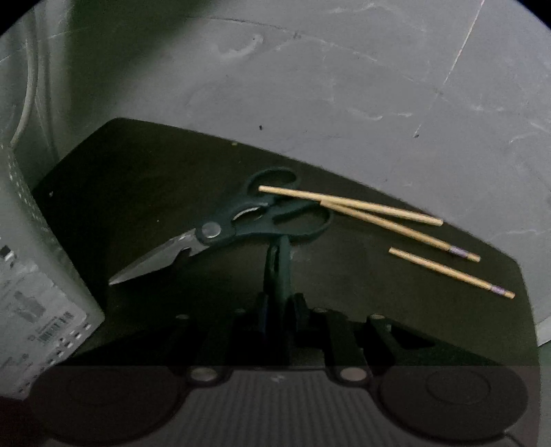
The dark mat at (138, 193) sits 206 millimeters from the camera.
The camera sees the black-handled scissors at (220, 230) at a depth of 189 millimeters.
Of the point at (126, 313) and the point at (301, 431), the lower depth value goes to the point at (301, 431).
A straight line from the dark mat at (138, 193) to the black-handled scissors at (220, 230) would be 94 millimeters long.
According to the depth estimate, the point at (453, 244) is 267 millimeters from the camera.
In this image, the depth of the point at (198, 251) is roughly 181 millimeters.
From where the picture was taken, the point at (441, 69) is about 162 millimeters away.
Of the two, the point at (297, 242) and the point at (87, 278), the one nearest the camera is the point at (87, 278).
